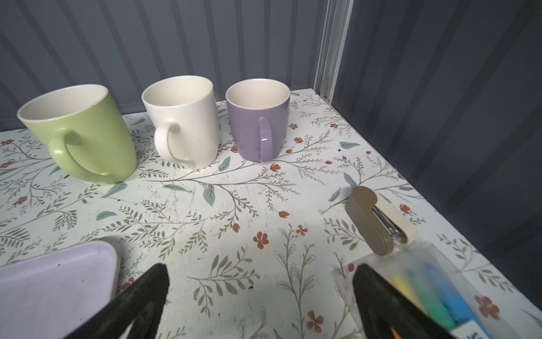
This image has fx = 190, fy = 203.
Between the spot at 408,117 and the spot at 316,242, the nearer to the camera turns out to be the spot at 316,242.
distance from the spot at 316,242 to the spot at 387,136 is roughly twenty-four centimetres
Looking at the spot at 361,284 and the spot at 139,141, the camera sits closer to the spot at 361,284.
